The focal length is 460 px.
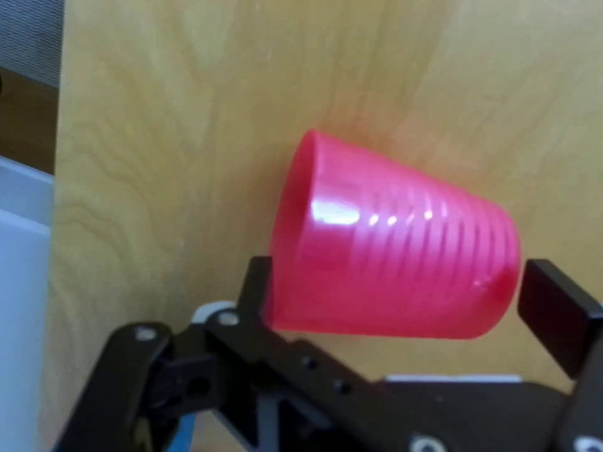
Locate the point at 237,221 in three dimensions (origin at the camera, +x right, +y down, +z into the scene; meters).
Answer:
(-0.031, -0.002, 0.227)

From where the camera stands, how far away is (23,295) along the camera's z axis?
3.152ft

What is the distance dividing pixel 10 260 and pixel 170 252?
0.940m

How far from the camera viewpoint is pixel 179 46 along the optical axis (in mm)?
192

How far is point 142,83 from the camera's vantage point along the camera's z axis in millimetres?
201

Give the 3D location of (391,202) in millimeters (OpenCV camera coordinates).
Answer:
(31, -8, 156)

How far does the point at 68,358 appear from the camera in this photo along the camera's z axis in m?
0.286

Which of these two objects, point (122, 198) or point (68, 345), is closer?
point (122, 198)

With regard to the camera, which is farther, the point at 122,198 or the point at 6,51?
the point at 6,51

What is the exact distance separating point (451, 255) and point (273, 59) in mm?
106

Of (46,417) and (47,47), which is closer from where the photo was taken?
(46,417)

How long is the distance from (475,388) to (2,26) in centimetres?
130.0

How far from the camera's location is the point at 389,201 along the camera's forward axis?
0.512ft

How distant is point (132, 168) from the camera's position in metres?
0.220

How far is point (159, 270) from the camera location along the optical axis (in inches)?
9.68

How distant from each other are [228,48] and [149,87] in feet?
0.131

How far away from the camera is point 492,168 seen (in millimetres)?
197

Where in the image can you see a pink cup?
(394,251)
